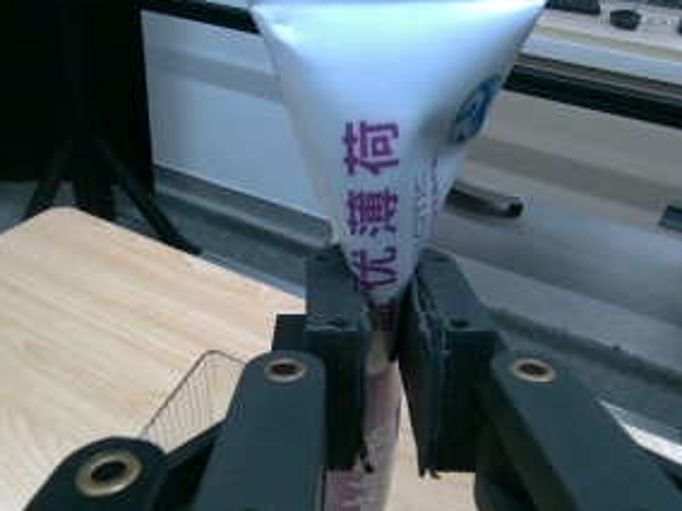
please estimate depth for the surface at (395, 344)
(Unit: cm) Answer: 9.8
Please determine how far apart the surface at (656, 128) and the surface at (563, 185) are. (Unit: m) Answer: 0.238
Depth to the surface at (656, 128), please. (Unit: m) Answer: 1.183
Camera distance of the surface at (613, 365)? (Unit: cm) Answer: 137.2
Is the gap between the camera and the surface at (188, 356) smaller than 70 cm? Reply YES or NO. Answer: YES
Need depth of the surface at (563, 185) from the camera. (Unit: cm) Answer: 133.4
